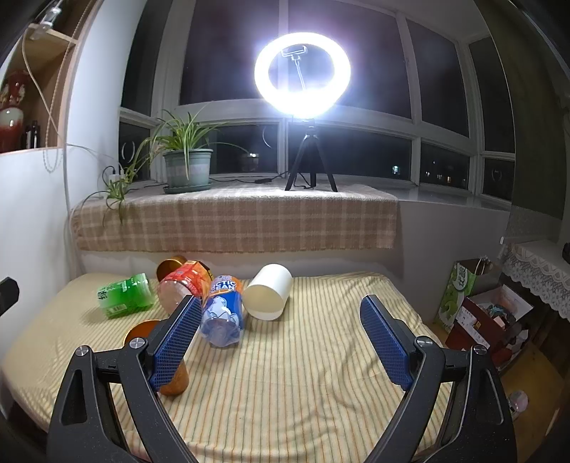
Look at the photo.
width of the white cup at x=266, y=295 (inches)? 2.6
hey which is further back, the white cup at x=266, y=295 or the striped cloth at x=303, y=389 white cup
